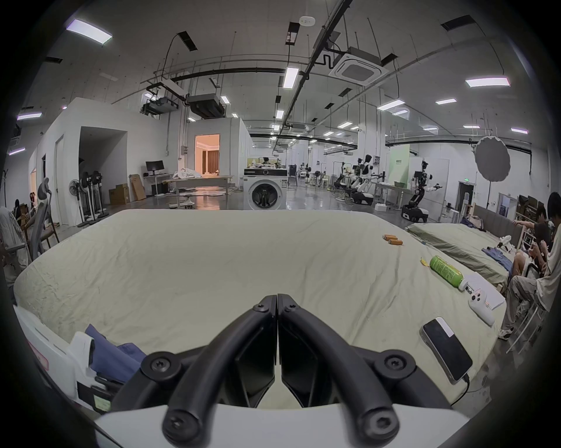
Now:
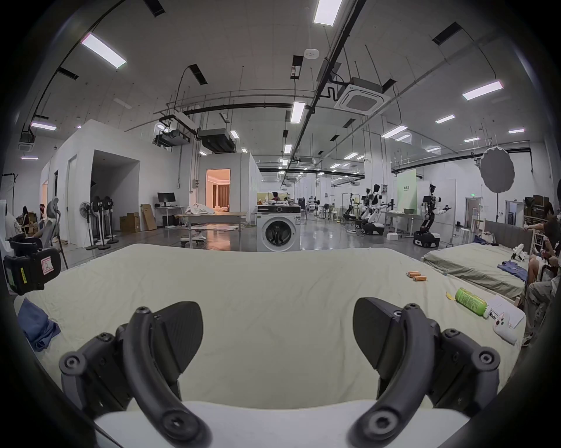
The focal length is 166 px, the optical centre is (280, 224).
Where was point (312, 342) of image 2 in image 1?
[274, 284]
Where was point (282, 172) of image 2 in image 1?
[274, 138]
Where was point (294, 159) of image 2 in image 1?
[286, 125]
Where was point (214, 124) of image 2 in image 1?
[203, 90]
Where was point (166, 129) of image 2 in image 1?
[154, 97]
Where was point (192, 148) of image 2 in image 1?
[181, 114]
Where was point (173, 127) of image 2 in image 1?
[161, 95]
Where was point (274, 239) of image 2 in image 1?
[261, 202]
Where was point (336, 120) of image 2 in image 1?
[331, 88]
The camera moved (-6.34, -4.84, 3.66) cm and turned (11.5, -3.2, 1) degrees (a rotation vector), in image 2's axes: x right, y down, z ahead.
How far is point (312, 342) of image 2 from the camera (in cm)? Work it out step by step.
Match in image 1: (274, 284)
Lens distortion: too large to triangulate
Depth: about 31.8 cm
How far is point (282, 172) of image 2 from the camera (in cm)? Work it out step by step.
Match in image 1: (274, 138)
Lens distortion: too large to triangulate
Depth: about 841.2 cm
